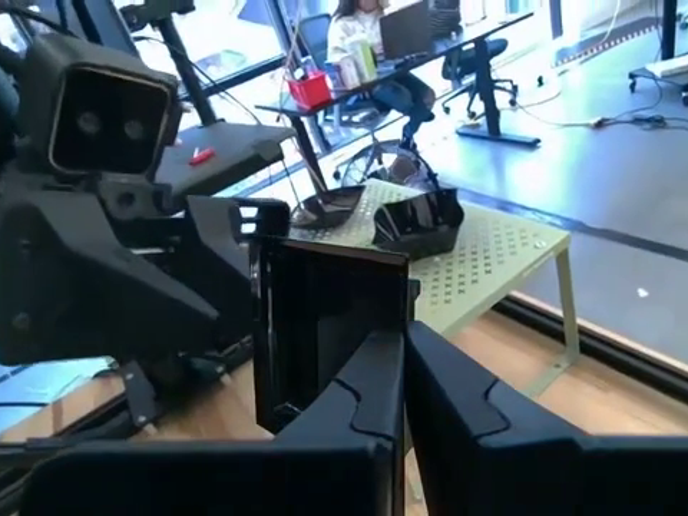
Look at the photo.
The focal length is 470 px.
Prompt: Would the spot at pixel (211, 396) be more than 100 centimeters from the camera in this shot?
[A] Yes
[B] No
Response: [B] No

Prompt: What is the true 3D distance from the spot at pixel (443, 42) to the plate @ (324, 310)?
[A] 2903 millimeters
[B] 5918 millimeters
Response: [A] 2903 millimeters

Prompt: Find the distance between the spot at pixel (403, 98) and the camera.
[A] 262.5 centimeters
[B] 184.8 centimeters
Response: [A] 262.5 centimeters

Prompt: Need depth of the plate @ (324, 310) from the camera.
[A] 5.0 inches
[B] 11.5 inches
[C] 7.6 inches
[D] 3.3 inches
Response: [A] 5.0 inches

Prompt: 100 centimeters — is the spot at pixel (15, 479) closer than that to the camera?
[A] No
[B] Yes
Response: [B] Yes

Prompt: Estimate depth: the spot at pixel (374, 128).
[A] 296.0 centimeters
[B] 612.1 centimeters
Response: [A] 296.0 centimeters

